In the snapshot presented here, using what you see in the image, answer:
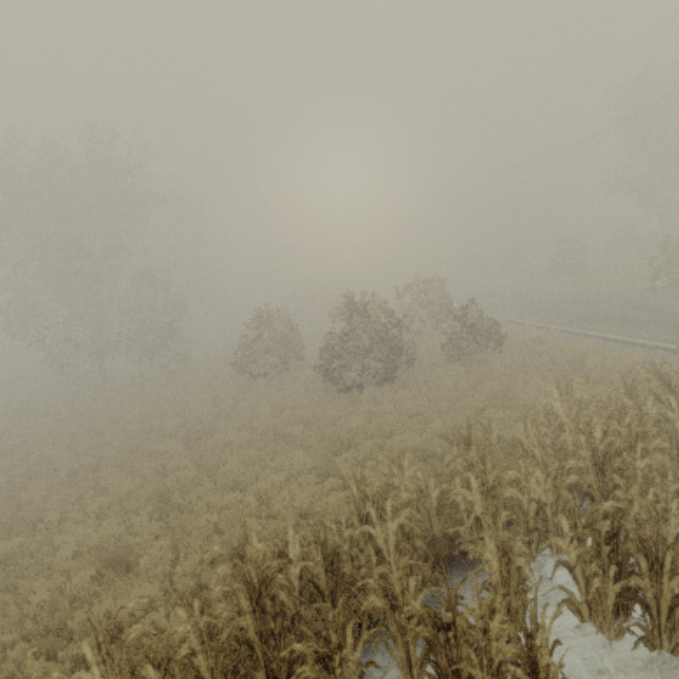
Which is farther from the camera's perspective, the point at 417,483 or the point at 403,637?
the point at 417,483

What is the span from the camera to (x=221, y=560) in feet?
35.4

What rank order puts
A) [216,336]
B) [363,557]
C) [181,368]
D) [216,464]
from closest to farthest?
[363,557]
[216,464]
[181,368]
[216,336]

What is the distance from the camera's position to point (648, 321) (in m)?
21.5

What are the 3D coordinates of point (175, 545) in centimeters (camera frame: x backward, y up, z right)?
(-1150, -398, -316)

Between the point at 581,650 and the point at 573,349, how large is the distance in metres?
13.7

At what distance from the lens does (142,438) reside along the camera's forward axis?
21.5m

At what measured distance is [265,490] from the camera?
1371cm

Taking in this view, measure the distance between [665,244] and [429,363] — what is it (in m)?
16.8

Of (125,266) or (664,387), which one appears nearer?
(664,387)

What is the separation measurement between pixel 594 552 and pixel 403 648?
2573mm

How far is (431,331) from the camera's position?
31.8 metres

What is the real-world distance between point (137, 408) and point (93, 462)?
8070mm

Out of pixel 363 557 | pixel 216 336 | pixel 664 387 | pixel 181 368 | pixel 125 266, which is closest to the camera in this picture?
pixel 363 557

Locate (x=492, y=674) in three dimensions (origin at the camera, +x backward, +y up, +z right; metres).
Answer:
(-5.85, -3.39, 1.57)

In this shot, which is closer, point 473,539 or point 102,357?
point 473,539

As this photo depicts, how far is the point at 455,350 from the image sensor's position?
22.2 m

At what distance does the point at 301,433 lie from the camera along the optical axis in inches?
664

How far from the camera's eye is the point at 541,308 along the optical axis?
31.0m

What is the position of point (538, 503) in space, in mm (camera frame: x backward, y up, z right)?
(-8557, -2480, 3049)
